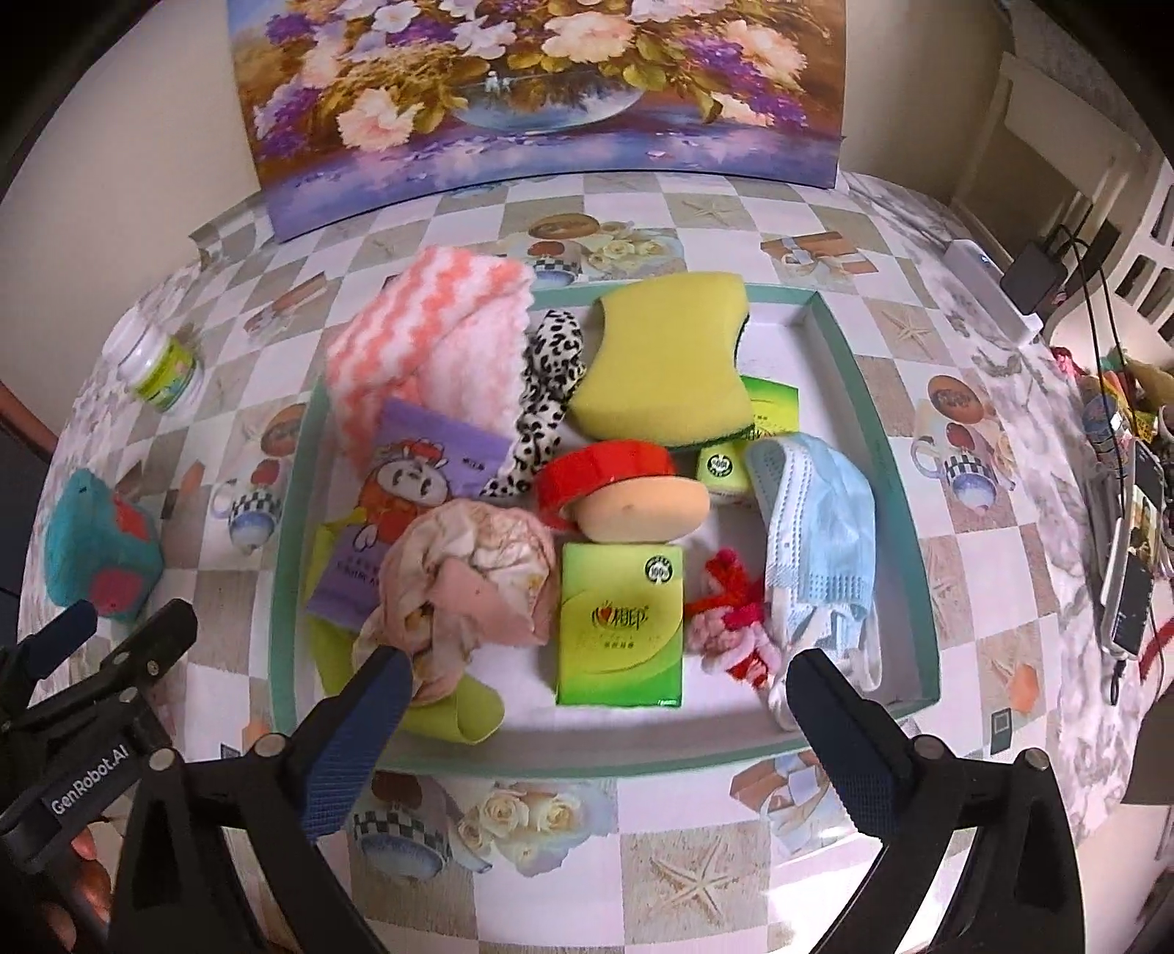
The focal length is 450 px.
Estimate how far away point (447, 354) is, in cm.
18.5
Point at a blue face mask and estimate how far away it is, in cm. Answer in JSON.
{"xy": [815, 529], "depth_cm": 16.7}
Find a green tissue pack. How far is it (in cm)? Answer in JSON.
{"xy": [621, 632], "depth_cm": 16.5}
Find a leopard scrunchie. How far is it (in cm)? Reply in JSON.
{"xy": [544, 397], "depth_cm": 20.6}
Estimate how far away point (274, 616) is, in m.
0.168
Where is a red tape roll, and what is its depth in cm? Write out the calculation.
Position in the image: (606, 470)
Endpoints: (537, 501), (660, 447)
Apparent size = √((660 - 537)² + (501 - 447)²) = 134 px
Physical size ≈ 5.1 cm
Distance = focal length × physical size / apparent size = 450 × 5.1 / 134 = 17.1 cm
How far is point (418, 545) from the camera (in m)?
0.149
